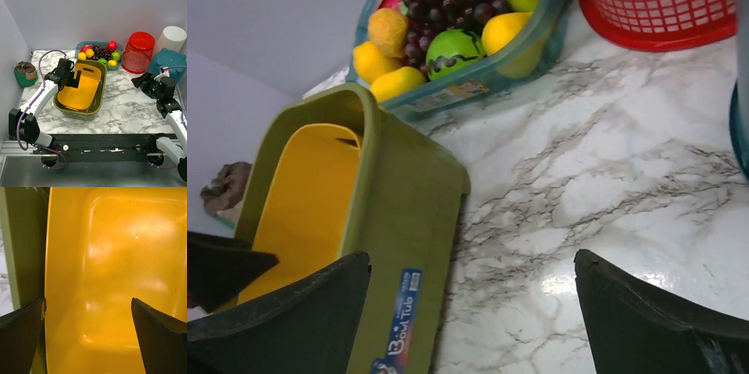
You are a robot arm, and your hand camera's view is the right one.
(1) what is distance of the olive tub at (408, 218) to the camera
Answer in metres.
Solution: Approximately 0.363 m.
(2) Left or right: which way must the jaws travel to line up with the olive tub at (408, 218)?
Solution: Left.
